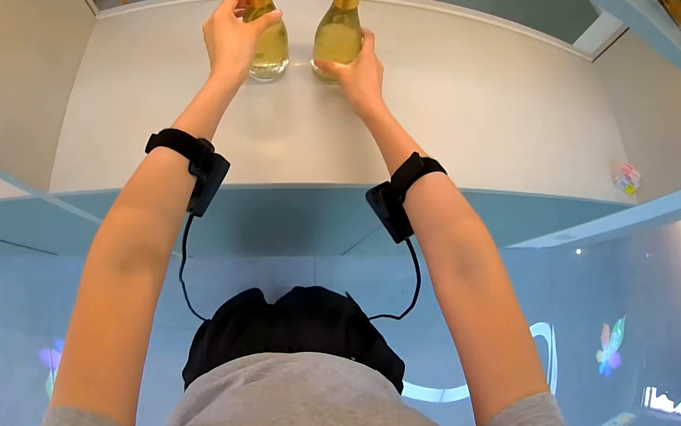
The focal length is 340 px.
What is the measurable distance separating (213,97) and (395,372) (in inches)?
15.51

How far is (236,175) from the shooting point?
45.2 cm

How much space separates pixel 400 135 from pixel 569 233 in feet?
4.06

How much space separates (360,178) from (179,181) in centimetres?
27.8

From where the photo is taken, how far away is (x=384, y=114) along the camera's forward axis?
38.1 centimetres

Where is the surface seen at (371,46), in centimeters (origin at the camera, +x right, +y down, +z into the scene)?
(4.9, -22.4, 42.4)

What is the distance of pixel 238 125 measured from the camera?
465 mm

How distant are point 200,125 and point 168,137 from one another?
34mm

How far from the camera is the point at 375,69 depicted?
0.42 metres

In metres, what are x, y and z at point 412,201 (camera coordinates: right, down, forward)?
(0.072, -0.012, 0.338)

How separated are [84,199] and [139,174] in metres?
0.27

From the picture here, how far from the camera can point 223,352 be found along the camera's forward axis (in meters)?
0.37

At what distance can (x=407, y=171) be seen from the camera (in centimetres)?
33.9

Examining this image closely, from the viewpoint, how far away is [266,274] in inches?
51.20

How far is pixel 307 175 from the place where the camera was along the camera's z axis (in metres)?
0.47

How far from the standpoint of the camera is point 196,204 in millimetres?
331

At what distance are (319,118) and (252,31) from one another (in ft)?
0.58

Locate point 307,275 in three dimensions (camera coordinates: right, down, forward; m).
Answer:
(-0.127, 0.244, 1.326)
